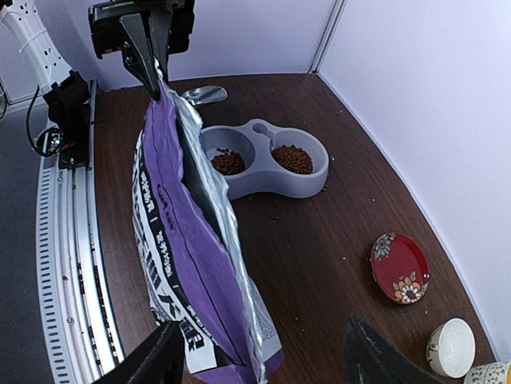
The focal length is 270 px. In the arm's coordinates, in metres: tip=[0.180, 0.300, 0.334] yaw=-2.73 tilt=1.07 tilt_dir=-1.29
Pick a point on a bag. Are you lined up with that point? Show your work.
Bag: pixel (201, 288)
Where the gripper would land if lowered straight down: (242, 345)
Offset right in the picture ≈ -0.024 m
Offset up in the picture ≈ 0.032 m
Picture right, in the arm's axes = (cos(yaw), sin(yaw)) = (cos(-2.73), sin(-2.73)) = (-0.916, -0.400)
Picture up, in the arm's axes = (-sin(yaw), cos(yaw)) = (0.400, -0.916)
Move = offset right × picture right + offset up × picture up = -0.024 × (-0.916, -0.400) + 0.032 × (0.400, -0.916) = (0.035, -0.020) m
New position = tip + move = (0.180, 0.300) + (0.035, -0.020) = (0.215, 0.280) m
Distance to move = √(0.035² + (-0.020)²) = 0.040 m
Lined up (within 0.02 m)? 0.040 ≥ 0.02, so no
